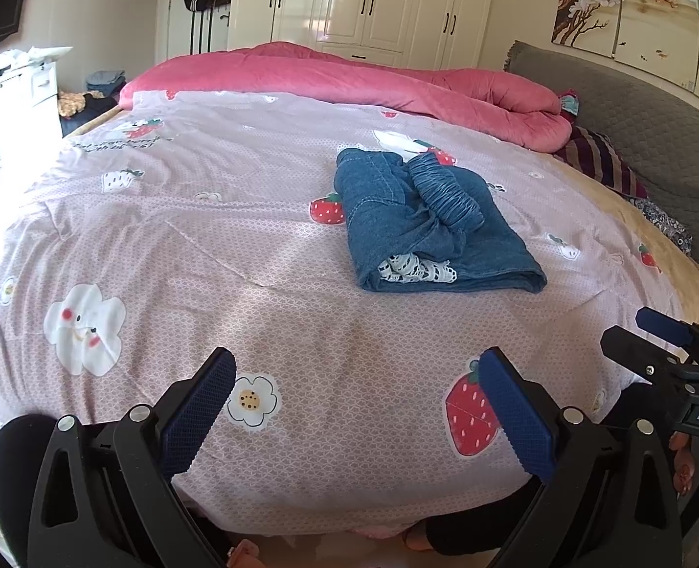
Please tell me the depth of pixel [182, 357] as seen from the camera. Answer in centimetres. 17
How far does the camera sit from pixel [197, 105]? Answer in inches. 22
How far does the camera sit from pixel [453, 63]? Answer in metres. 2.20
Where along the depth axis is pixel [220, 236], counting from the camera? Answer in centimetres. 26
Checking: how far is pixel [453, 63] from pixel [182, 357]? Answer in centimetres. 317
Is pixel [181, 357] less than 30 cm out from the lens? yes
